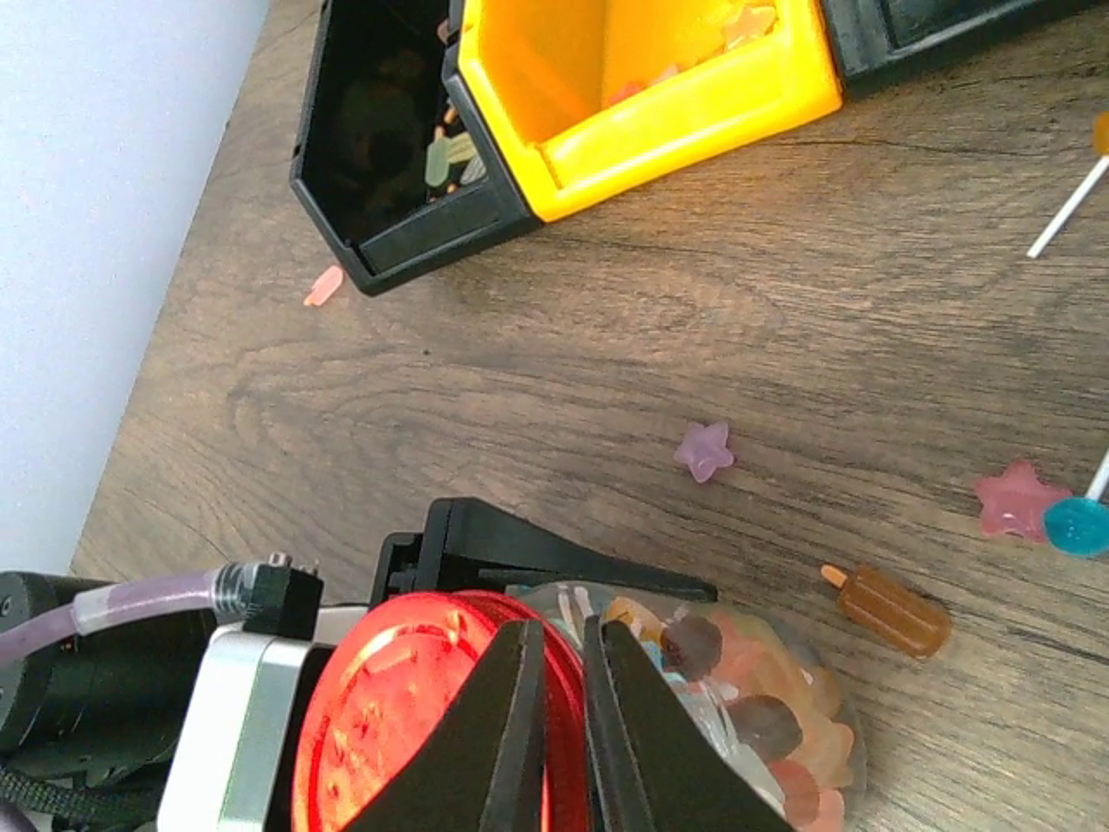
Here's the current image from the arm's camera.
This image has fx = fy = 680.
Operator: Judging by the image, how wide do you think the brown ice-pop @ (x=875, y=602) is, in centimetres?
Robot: About 1.4 centimetres.
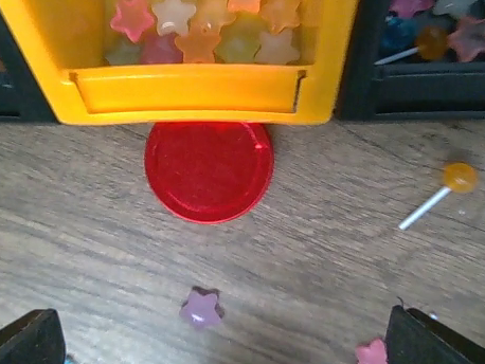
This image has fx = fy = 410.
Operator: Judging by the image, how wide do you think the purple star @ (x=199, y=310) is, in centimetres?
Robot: About 1.9 centimetres.
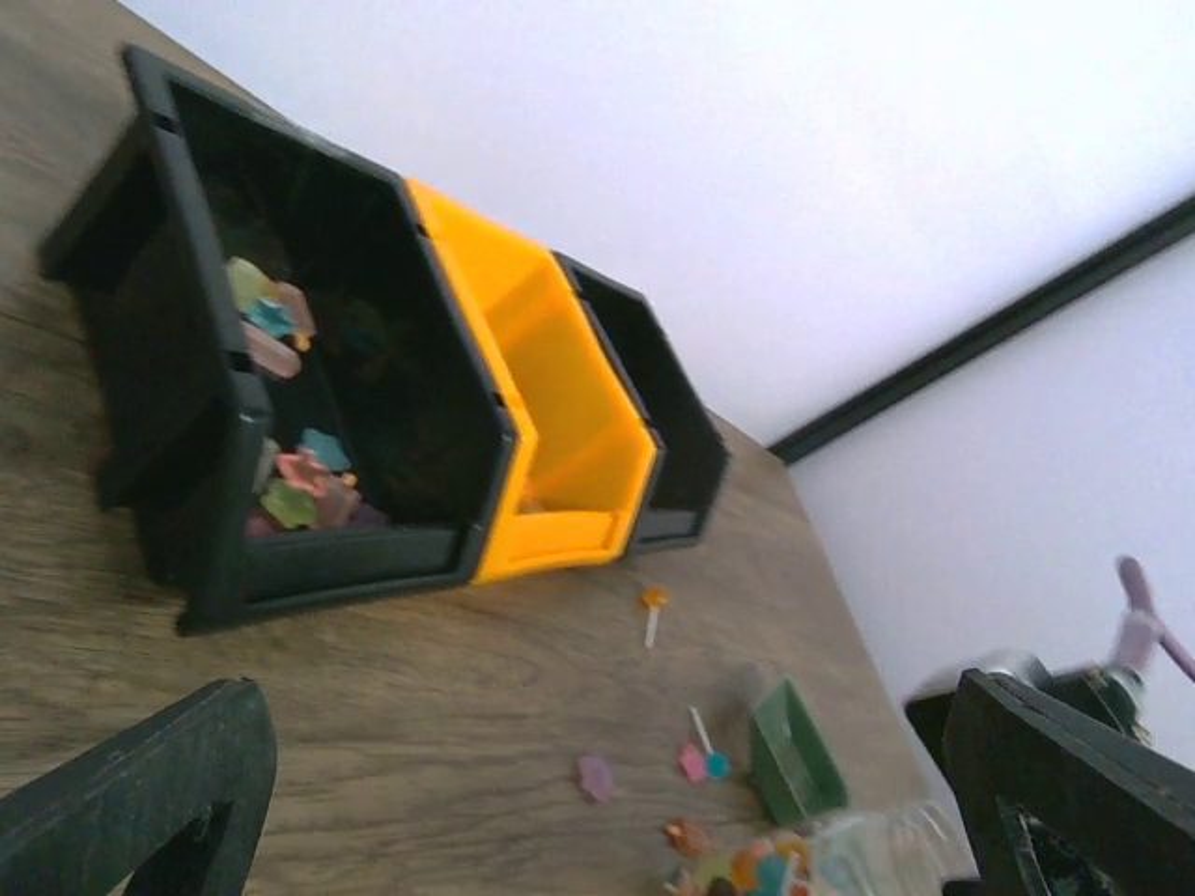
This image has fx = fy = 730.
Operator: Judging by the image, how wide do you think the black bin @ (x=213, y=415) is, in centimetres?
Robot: About 12.9 centimetres.
